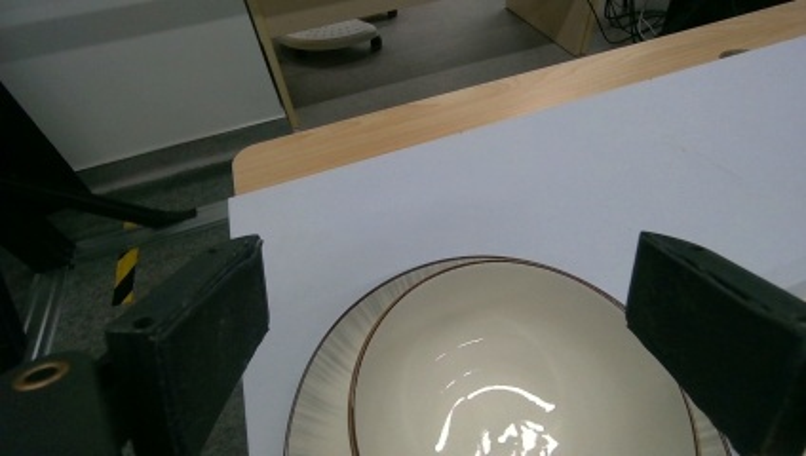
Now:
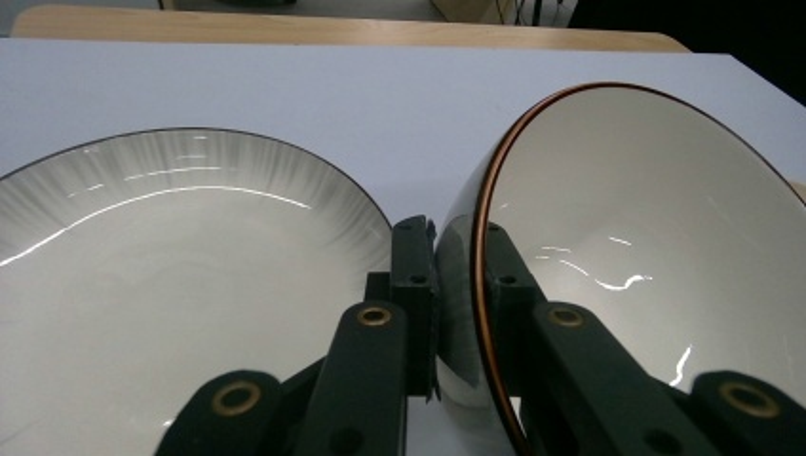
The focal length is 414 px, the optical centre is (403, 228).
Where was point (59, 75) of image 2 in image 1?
[289, 218]
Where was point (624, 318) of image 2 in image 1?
out of view
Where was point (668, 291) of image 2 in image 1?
out of view
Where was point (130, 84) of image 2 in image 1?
[342, 213]
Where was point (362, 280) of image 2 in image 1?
[637, 394]
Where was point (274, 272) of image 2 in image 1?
[543, 393]
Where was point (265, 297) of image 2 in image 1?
[544, 421]
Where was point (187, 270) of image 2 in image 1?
[465, 402]
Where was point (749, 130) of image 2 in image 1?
out of view
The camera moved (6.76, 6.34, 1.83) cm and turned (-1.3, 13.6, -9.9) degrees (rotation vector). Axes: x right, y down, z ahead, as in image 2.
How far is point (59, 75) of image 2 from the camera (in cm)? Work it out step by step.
Same point in image 1: (289, 218)
Lens distortion: small
With the camera's turn undone = (289, 218) rotated by (1.3, -13.6, 9.9) degrees = (179, 177)
Disparity in x = 179 - 59 = 120 px
Pixels from centre = 179 - 403 = -224 px
Depth = (focal length * move right - pixels from centre * move ahead) / disparity = (414 * 6.76 - (-224) * 1.83) / 120 = (2798.64 - (-409.92)) / 120 = 3208.56 / 120 = 26.7 cm
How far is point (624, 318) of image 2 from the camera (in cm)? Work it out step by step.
Same point in image 1: out of view, so can't triangulate
Depth: about 15.7 cm
